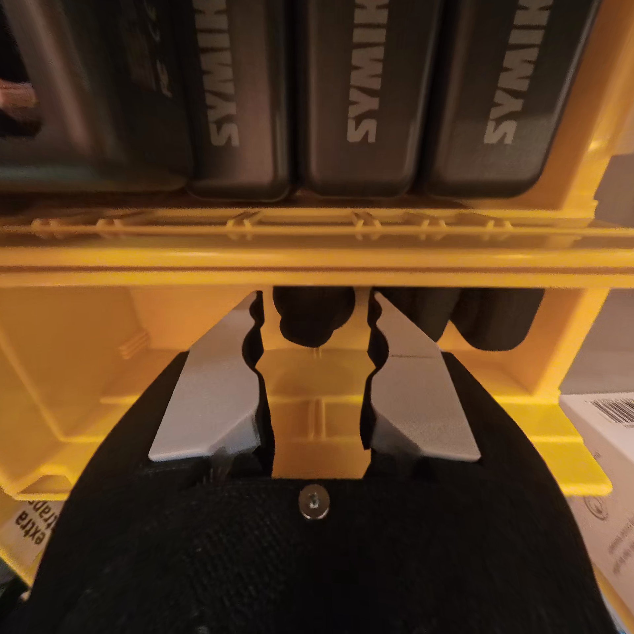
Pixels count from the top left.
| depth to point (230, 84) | 8.8 cm |
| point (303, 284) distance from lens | 7.7 cm |
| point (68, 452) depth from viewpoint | 13.5 cm |
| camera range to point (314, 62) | 8.6 cm |
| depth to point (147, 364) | 18.8 cm |
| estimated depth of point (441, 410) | 7.2 cm |
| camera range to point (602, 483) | 12.2 cm |
